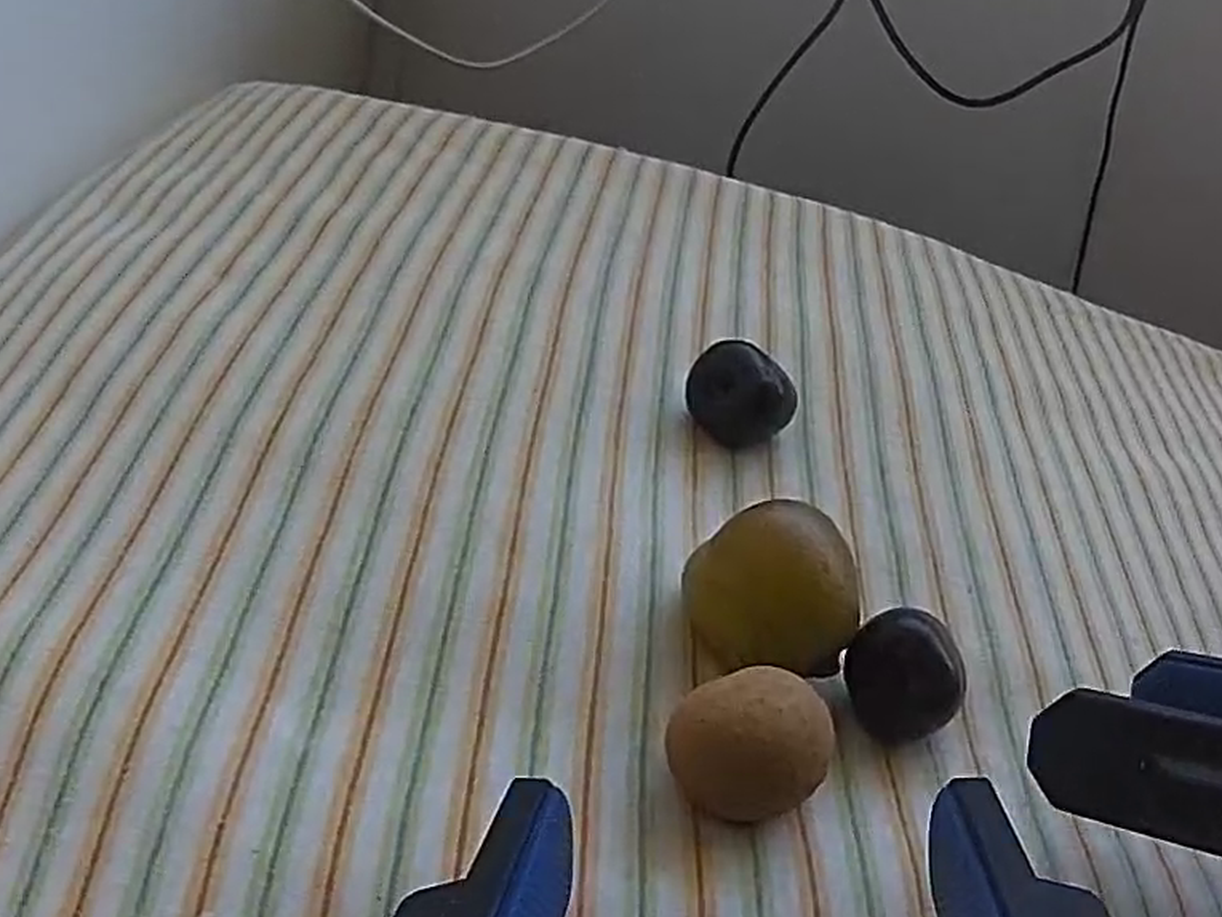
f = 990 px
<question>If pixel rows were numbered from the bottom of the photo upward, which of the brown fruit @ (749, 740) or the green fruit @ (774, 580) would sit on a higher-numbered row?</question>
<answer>the green fruit</answer>
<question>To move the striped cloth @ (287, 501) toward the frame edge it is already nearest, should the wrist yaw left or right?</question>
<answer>right</answer>
